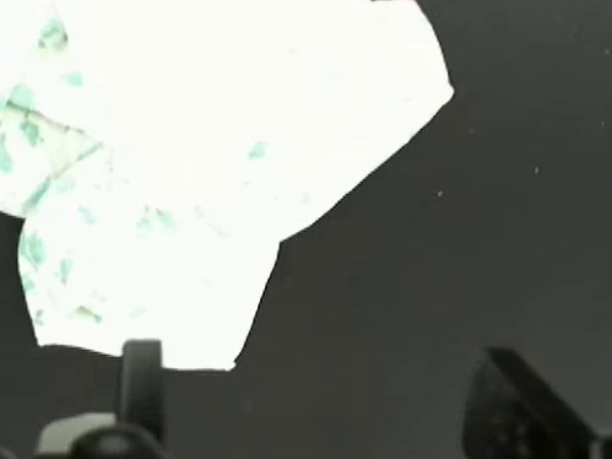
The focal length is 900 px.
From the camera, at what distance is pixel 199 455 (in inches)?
17.60

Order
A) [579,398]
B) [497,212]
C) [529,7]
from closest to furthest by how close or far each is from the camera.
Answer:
[529,7]
[497,212]
[579,398]

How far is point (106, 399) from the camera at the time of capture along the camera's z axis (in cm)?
42.4

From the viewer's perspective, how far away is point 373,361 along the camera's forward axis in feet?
1.495

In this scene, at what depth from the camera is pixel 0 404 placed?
16.20 inches

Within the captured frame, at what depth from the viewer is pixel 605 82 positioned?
43.7 cm

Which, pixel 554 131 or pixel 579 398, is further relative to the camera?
pixel 579 398

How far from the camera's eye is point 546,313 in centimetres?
47.1

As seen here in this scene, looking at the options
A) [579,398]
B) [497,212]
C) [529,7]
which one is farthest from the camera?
[579,398]

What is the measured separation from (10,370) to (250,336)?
0.381 ft

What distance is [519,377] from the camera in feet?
0.516

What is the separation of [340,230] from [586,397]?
0.169 m

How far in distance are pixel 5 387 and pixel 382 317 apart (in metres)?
0.185

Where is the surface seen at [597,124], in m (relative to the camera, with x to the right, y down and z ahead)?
(0.130, -0.047, 0.443)

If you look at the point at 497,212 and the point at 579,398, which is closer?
the point at 497,212

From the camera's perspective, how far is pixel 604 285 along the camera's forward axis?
473mm

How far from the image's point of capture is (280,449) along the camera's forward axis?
0.458m

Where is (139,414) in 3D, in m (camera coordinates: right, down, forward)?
(-0.026, 0.028, 0.135)

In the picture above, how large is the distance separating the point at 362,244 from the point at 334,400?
0.274 feet

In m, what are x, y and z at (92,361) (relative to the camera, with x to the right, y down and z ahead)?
(-0.101, 0.063, 0.416)

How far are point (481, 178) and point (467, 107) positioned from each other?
0.035 metres
